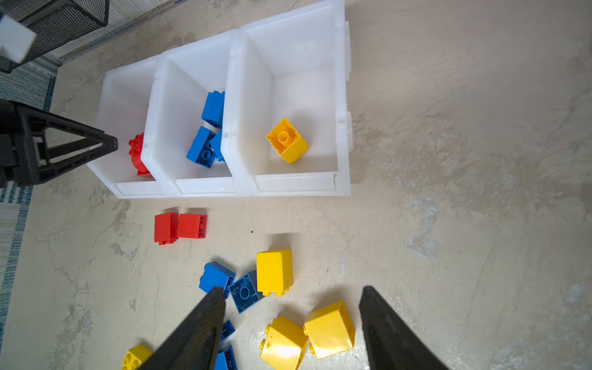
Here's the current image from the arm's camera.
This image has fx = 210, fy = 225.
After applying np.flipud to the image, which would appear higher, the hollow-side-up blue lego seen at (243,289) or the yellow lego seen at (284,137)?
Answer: the hollow-side-up blue lego
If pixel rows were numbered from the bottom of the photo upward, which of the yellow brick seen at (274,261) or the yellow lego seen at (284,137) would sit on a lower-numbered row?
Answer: the yellow brick
